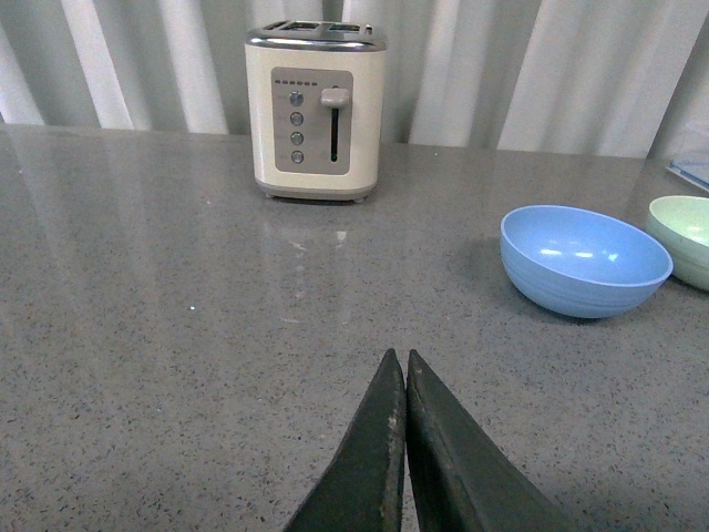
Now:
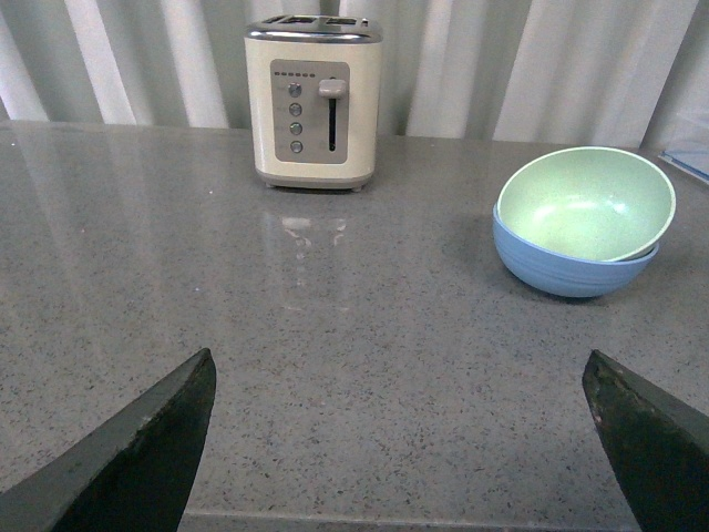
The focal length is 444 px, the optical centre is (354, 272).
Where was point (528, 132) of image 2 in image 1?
[534, 141]
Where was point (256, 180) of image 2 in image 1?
[255, 189]
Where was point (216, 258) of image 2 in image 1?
[213, 274]
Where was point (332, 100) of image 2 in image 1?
[335, 110]
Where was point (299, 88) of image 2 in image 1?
[301, 96]
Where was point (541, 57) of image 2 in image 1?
[547, 65]
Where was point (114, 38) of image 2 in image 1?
[112, 42]
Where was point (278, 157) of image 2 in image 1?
[278, 168]
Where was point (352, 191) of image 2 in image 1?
[354, 202]
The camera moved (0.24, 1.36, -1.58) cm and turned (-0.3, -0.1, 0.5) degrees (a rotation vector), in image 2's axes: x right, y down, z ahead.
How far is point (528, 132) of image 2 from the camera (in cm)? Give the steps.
In image 1: (534, 141)
Lens distortion: small
Corrected for the turn = (534, 141) rotated by (0.3, 0.1, -0.5) degrees = (534, 137)
Parallax in x = 534 − 528 = 6 px, too small to triangulate
Estimated depth ≈ 78.1 cm
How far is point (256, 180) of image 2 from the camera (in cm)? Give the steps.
In image 1: (255, 189)
Lens distortion: small
Corrected for the turn = (255, 189) rotated by (0.3, 0.1, -0.5) degrees = (255, 187)
Parallax in y = 187 − 180 = 7 px, too small to triangulate
Estimated depth ≈ 59.5 cm
